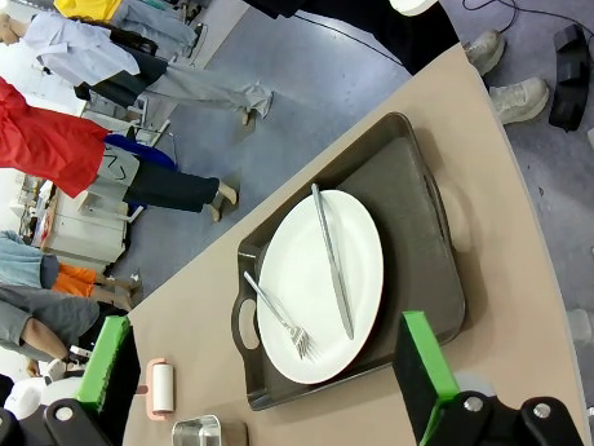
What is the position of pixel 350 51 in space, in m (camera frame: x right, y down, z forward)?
(0.257, -0.803, 2.101)

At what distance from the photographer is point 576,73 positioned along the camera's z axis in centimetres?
117.7

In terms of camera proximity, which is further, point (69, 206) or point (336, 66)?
point (69, 206)

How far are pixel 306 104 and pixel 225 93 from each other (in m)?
0.561

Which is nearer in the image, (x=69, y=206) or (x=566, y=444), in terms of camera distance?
(x=566, y=444)

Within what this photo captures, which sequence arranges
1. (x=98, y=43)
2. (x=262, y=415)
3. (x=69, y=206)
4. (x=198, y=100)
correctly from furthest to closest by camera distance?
1. (x=69, y=206)
2. (x=198, y=100)
3. (x=98, y=43)
4. (x=262, y=415)

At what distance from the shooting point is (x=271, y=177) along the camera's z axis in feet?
7.977

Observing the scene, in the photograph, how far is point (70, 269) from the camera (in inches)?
146.75

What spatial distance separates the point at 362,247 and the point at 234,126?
2.562m

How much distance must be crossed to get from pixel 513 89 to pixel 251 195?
1.558 meters

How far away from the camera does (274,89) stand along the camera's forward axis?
8.700 ft

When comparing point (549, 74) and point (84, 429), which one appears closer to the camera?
point (84, 429)

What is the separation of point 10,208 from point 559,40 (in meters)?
5.508

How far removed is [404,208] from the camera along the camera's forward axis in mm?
548

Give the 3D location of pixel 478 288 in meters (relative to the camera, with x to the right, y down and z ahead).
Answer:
(0.183, 0.067, 0.448)

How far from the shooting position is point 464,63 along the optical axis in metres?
0.523

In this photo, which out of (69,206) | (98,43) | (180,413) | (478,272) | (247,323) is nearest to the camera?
(478,272)

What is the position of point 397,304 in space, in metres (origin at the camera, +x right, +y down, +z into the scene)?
(0.114, 0.093, 0.523)

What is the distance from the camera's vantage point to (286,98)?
2507mm

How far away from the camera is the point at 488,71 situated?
1.513 metres

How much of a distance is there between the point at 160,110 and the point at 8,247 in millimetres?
1960

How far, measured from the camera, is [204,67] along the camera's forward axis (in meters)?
3.775

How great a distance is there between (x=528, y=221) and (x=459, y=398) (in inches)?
14.64
